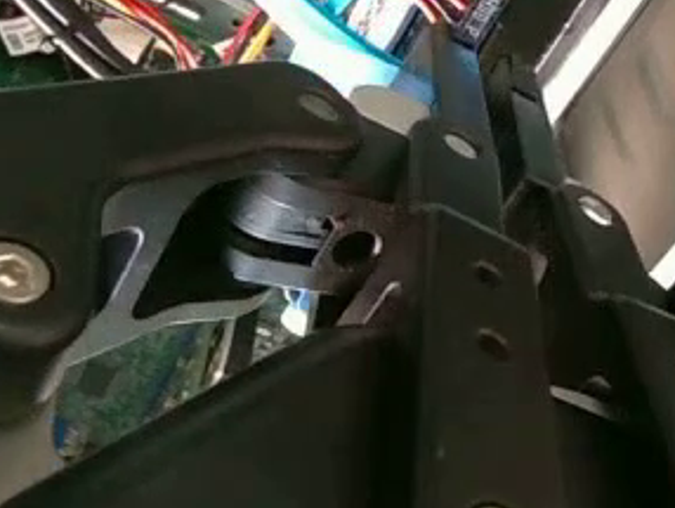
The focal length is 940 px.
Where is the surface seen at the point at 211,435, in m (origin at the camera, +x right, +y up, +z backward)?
(-0.010, -0.014, -0.075)

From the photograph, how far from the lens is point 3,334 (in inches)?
2.84

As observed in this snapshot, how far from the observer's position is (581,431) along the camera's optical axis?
0.09m

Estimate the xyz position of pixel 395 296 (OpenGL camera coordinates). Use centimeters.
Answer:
(0.6, -0.4, -9.7)

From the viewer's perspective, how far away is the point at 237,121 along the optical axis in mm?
104

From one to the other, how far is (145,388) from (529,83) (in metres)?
0.33

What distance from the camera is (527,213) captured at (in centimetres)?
13.1

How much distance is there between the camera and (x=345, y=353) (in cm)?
8.9

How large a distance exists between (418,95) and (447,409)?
74 millimetres

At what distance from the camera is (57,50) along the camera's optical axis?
0.34 meters

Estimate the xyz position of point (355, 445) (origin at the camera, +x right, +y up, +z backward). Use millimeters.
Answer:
(2, -16, -80)

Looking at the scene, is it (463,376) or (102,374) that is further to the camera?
(102,374)

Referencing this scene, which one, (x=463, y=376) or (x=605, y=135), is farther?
(x=605, y=135)

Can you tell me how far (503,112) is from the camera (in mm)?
150

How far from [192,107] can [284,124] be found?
0.45 inches

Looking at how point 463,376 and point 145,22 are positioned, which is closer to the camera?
point 463,376

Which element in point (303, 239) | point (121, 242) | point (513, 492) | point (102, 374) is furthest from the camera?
point (102, 374)

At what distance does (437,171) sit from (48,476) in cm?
6.2

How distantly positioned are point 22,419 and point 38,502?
0.52 inches

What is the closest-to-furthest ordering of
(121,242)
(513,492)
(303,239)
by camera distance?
(513,492), (121,242), (303,239)

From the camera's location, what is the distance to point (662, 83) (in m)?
0.29

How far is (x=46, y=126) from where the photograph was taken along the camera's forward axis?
0.09 meters
